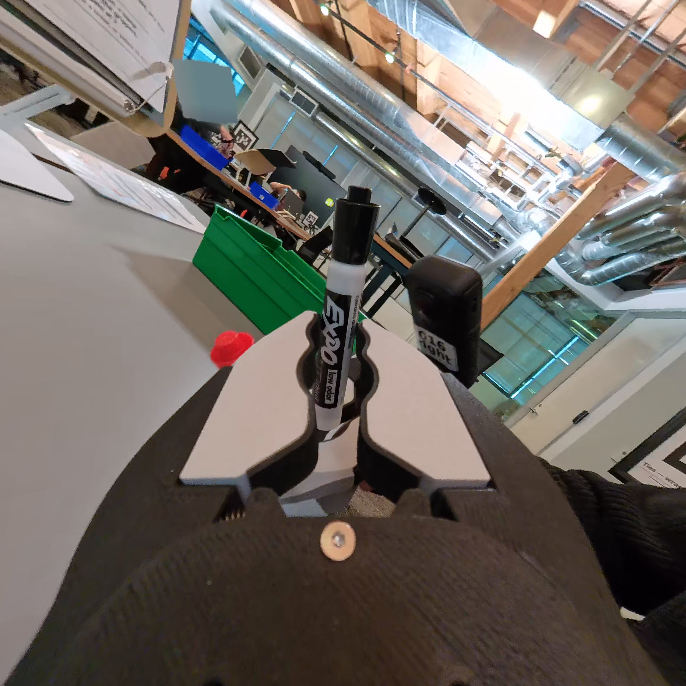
distance camera the surface at (x=265, y=13)
Use inches. Round it. Reply in plain English.

Around 176 inches.

Any idea how far the surface at (x=476, y=447) is from the surface at (x=265, y=13) in inches? Round it. Reply in plain English.

It comes to 270 inches.

depth from camera for the surface at (x=90, y=82)
Use inches. Round it. Reply in plain English.

11 inches, roughly.

Give me the range from the camera to the surface at (x=276, y=460). Use inches. Round it. Reply in plain English.

3 inches, roughly.

Which is farther from the spot the photo was taken from, the surface at (x=429, y=310) or the surface at (x=476, y=447)? Reply in plain English.

It would be the surface at (x=429, y=310).

